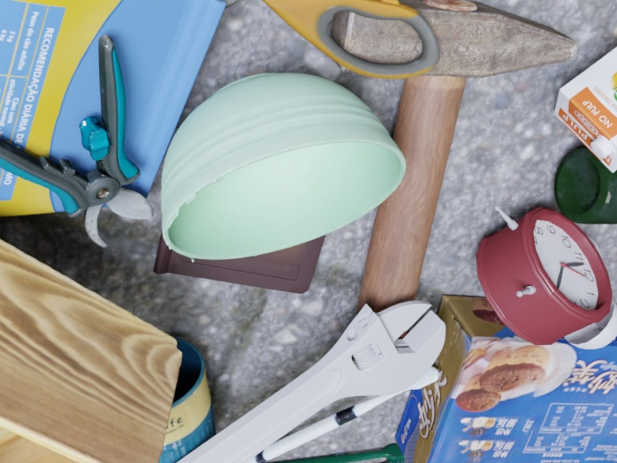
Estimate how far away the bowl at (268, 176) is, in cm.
49.7
